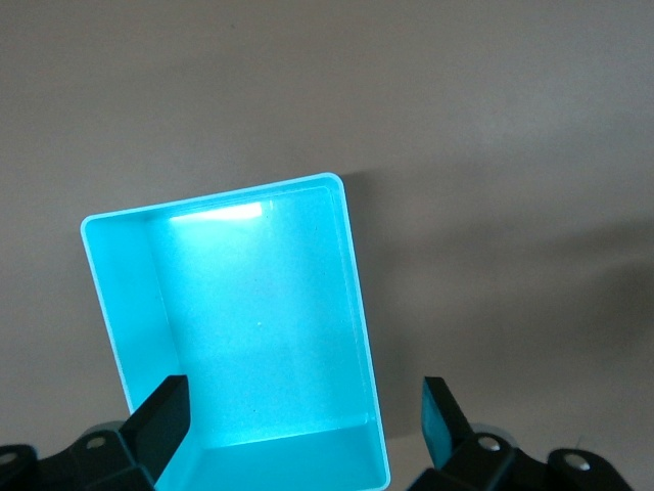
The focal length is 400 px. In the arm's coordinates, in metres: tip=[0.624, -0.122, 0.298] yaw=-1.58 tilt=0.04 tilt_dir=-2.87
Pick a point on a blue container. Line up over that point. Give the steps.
Blue container: pixel (123, 307)
Going straight down, the gripper lands at: (318, 271)
Error right in the picture ≈ -0.194 m
Error up in the picture ≈ -0.018 m
Picture right, in the arm's axes = (cos(yaw), sin(yaw)) = (cos(-1.58), sin(-1.58)) = (-0.009, -1.000)
Picture up, in the arm's axes = (-sin(yaw), cos(yaw)) = (1.000, -0.009)
Move = error right × picture right + error up × picture up = -0.194 × (-0.009, -1.000) + (-0.018) × (1.000, -0.009) = (-0.016, 0.194) m
Target = tip + move = (0.624, -0.122) + (-0.016, 0.194) = (0.608, 0.072) m
Distance to move = √((-0.016)² + 0.194²) = 0.195 m
Lined up to begin with (within 0.02 m)? 0.195 ≥ 0.02, so no
